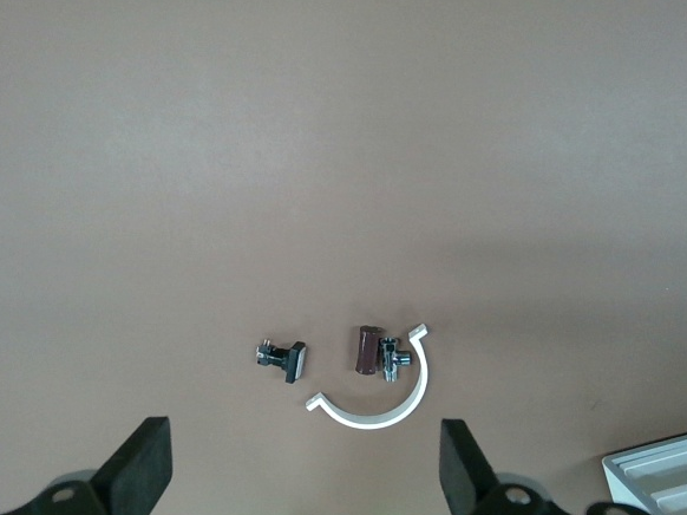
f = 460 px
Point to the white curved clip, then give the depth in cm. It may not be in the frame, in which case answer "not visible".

x=364, y=421, 63 centimeters

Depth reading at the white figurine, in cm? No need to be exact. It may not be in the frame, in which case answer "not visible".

not visible

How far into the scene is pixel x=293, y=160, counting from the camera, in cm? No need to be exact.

59 centimeters

